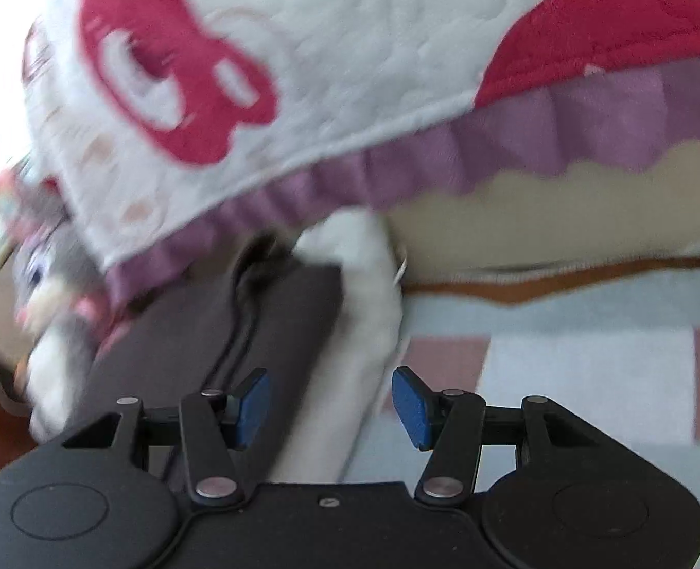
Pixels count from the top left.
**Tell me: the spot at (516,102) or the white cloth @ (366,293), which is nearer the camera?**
the spot at (516,102)

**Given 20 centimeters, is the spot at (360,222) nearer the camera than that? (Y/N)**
N

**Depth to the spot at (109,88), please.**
~26.7 centimeters

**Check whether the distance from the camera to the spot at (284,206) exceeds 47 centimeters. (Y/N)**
N

